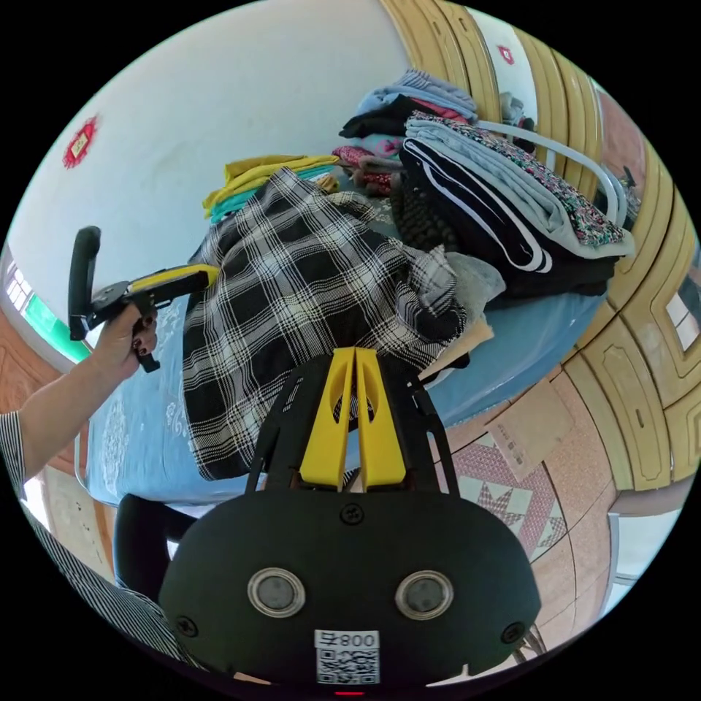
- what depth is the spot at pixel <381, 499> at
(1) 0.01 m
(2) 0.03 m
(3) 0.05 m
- (3) 0.05 m
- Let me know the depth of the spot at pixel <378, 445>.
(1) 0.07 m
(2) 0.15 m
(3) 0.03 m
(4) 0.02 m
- (1) 0.07 m
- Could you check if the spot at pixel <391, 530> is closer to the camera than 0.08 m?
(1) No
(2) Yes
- (2) Yes
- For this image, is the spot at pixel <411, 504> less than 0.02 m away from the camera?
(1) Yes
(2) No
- (2) No
